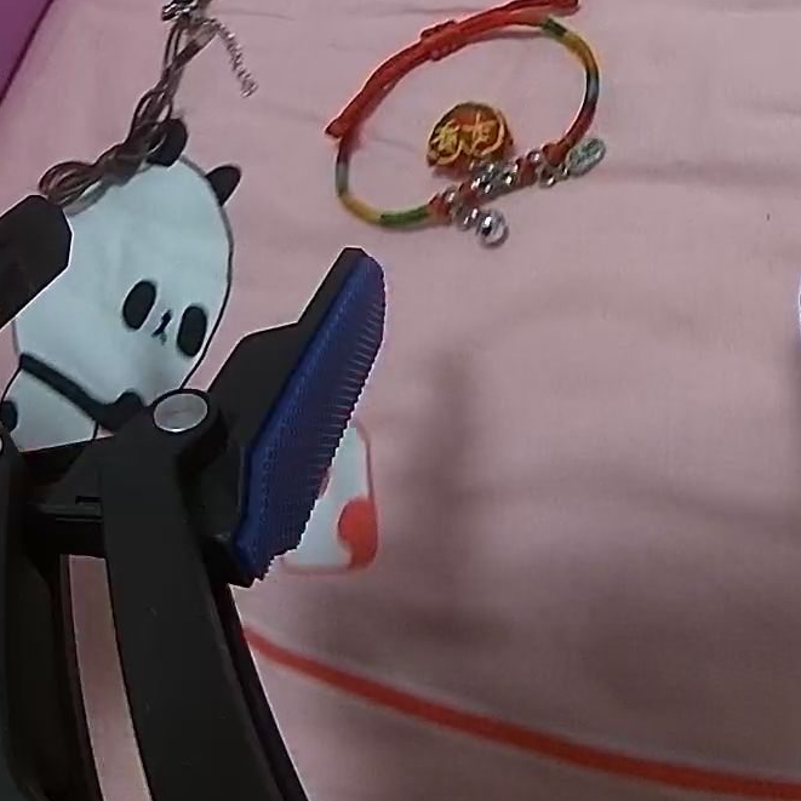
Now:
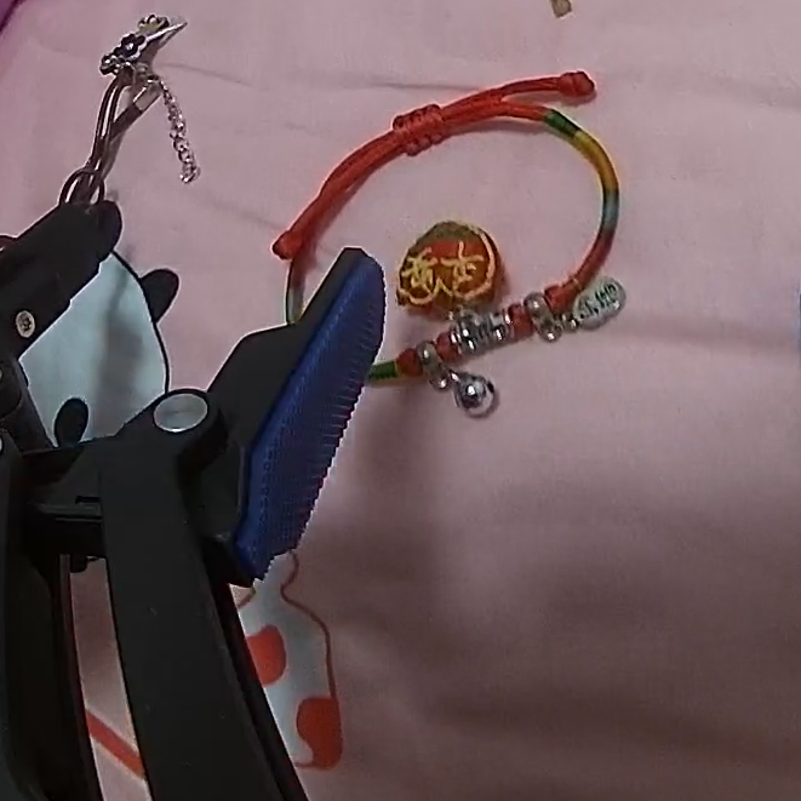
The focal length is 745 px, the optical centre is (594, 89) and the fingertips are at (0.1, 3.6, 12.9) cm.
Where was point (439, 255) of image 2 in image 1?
[461, 123]
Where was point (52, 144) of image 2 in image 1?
[114, 83]
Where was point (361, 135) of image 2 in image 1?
[395, 46]
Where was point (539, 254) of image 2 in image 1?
[538, 121]
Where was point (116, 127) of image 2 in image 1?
[180, 60]
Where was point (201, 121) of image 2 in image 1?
[256, 50]
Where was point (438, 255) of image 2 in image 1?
[460, 123]
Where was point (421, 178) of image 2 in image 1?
[443, 76]
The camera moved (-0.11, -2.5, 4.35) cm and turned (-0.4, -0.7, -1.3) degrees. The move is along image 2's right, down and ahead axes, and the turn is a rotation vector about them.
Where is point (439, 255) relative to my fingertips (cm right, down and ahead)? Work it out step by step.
In image 1: (461, 123)
Lens distortion: small
With the camera's turn undone = (461, 123) rotated by (0.4, 0.7, 1.3) degrees = (470, 115)
Shift in y = 115 - 255 = -140 px
Pixels from centre = 115 - 89 = 26 px
Depth = (focal length * move down - pixels from centre * move ahead) / shift = (745 * (-2.5) - 26 * 4.35) / (-140) = (-1862.5 - 113.1) / (-140) = -1975.6 / (-140) = 14.1 cm
Right of the camera = (x - centre x) * depth / focal length = (439 - 594) * 14.1 / 745 = -2.9 cm
Down from the camera = (y - centre y) * depth / focal length = (255 - 89) * 14.1 / 745 = 3.1 cm
From the fingertips = (right, down, depth) - fingertips = (-2.9, 3.1, 14.1) - (0.1, 3.6, 12.9) = (-3.0, -0.5, 1.2) cm
If I closed now, would that point be between the fingertips? maybe
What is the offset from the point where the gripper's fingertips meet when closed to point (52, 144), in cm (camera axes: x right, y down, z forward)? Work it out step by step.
In image 1: (114, 83)
Lens distortion: too large to triangulate
Depth: about 18.2 cm
Right of the camera: about -16.5 cm
Down from the camera: about 1.7 cm
From the fingertips = (right, down, depth) - fingertips = (-16.5, 1.7, 18.2) - (0.1, 3.6, 12.9) = (-16.6, -1.9, 5.3) cm
If I closed now, would that point be between the fingertips? no
